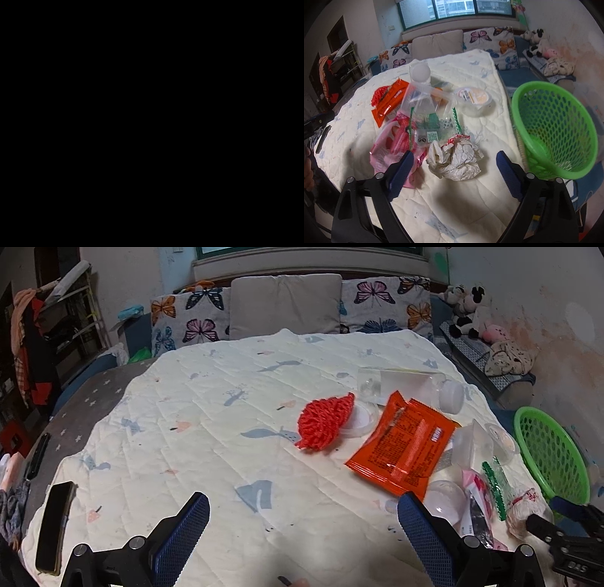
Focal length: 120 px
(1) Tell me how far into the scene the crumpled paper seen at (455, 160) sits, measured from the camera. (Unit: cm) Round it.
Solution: Roughly 12 cm.
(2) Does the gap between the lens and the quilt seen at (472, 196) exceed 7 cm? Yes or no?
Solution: Yes.
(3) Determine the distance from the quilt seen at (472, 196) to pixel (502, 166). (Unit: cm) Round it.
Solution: Roughly 6 cm.
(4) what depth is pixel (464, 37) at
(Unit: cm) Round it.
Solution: Roughly 94 cm.
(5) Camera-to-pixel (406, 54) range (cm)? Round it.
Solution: Roughly 108 cm.
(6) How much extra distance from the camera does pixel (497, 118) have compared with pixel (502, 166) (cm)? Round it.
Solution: Roughly 10 cm.
